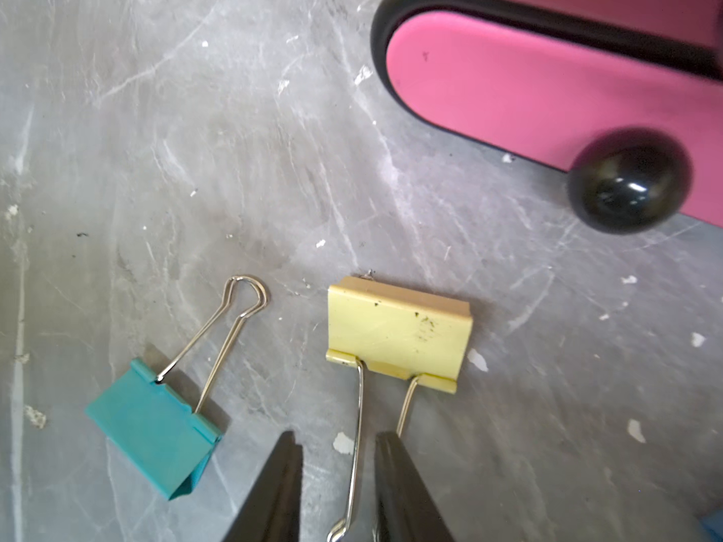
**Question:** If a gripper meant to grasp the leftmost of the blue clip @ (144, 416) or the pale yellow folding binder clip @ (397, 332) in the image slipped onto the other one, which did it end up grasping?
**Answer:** The pale yellow folding binder clip

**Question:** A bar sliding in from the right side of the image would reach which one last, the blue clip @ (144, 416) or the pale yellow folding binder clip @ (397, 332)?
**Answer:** The blue clip

